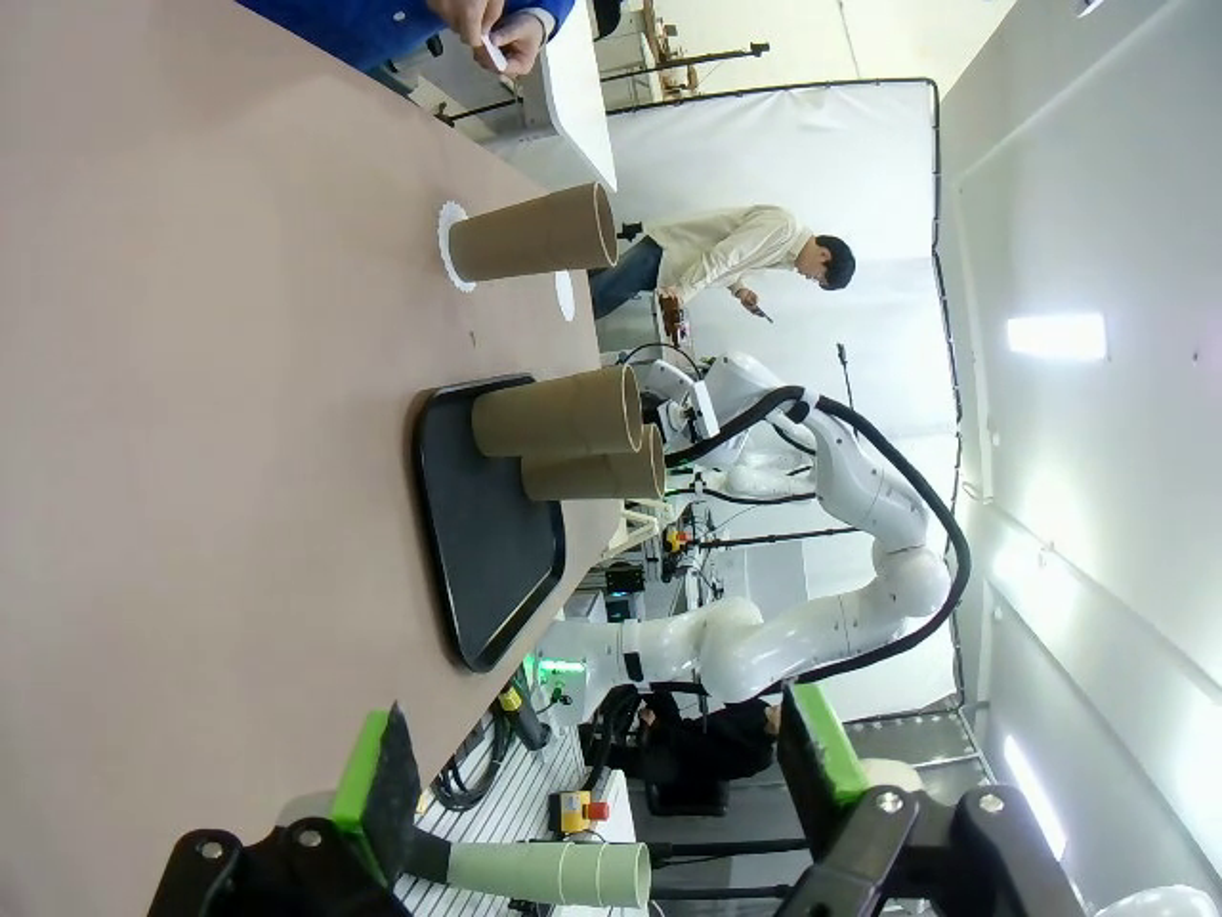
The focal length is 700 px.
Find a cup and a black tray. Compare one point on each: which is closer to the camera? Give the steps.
Cup: pixel (562, 230), depth ≈ 62.6 cm
Black tray: pixel (493, 539), depth ≈ 70.1 cm
Compare the depths: 62.6 < 70.1
Answer: cup
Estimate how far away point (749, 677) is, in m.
1.053
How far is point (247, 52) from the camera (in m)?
0.359
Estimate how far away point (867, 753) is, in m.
3.868
